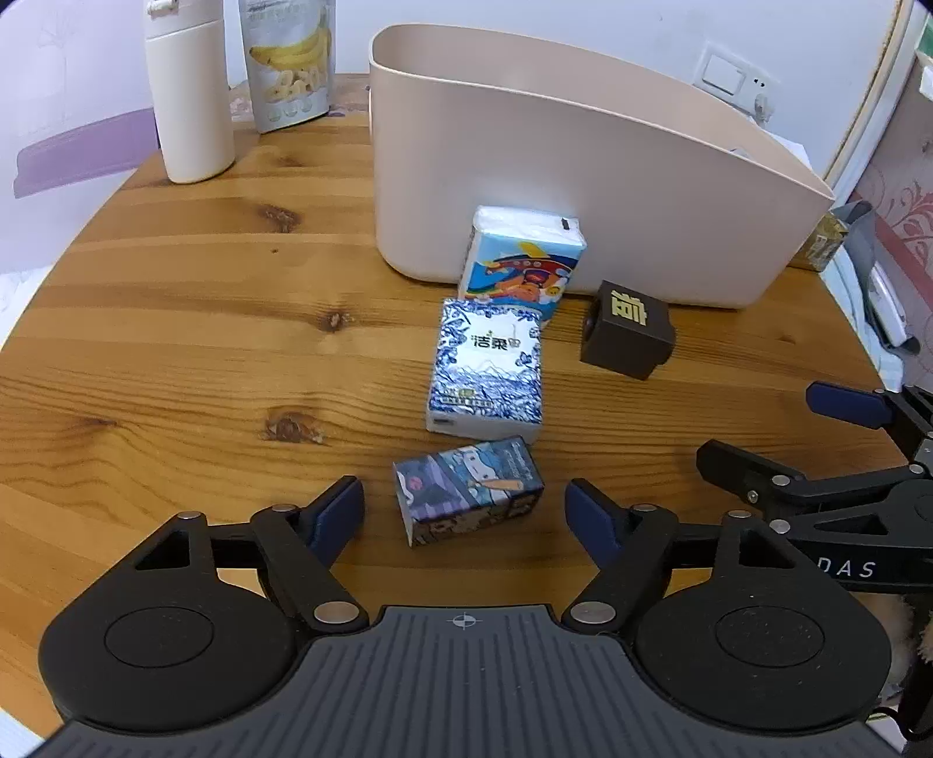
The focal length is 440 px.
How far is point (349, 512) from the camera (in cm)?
12.8
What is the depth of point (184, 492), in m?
0.15
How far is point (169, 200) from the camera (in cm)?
26.6
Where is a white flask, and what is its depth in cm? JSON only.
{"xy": [186, 64], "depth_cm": 19.8}
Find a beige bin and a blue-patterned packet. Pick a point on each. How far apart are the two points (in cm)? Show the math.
Beige bin: at (691, 206), depth ~ 18.1 cm
Blue-patterned packet: at (484, 393), depth ~ 17.4 cm
Offset in the image plane ~ 13.8 cm
Depth offset = 18.1 - 17.4 = 0.7 cm
Distance = sqrt(offset in the image plane**2 + depth offset**2) = sqrt(13.8**2 + 0.7**2) = 13.8 cm
